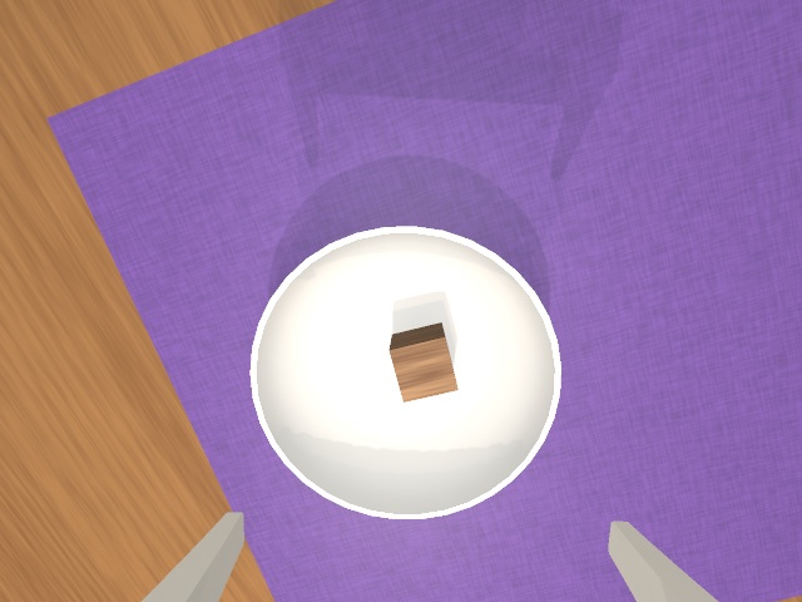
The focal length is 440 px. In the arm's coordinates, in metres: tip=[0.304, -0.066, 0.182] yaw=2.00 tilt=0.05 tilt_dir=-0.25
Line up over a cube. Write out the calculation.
Cube: pixel (422, 363)
Where the gripper would land: (421, 380)
Offset right in the image: about 0.000 m
Offset up in the image: about 0.010 m
Image right, in the arm's axes = (cos(yaw), sin(yaw)) = (cos(2.00), sin(2.00)) = (-0.416, 0.909)
Image up, in the arm's axes = (-sin(yaw), cos(yaw)) = (-0.909, -0.416)
Move = offset right * image right + offset up * image up = 0.000 * (-0.416, 0.909) + 0.010 * (-0.909, -0.416) = (-0.009, -0.004) m
New position = tip + move = (0.304, -0.066) + (-0.009, -0.004) = (0.295, -0.070) m
Distance to move = sqrt((-0.009)^2 + (-0.004)^2) = 0.010 m
Lined up before the move (within 0.02 m)? 0.010 < 0.02, so yes
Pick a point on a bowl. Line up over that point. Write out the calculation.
Bowl: pixel (352, 384)
Where the gripper would land: (421, 380)
Offset right in the image: about -0.039 m
Offset up in the image: about -0.016 m
Image right, in the arm's axes = (cos(yaw), sin(yaw)) = (cos(2.00), sin(2.00)) = (-0.416, 0.909)
Image up, in the arm's axes = (-sin(yaw), cos(yaw)) = (-0.909, -0.416)
Move = offset right * image right + offset up * image up = -0.039 * (-0.416, 0.909) + (-0.016) * (-0.909, -0.416) = (0.031, -0.029) m
New position = tip + move = (0.304, -0.066) + (0.031, -0.029) = (0.335, -0.095) m
Distance to move = sqrt(0.031^2 + (-0.029)^2) = 0.042 m
Lined up before the move (within 0.02 m)? 0.042 >= 0.02, so no
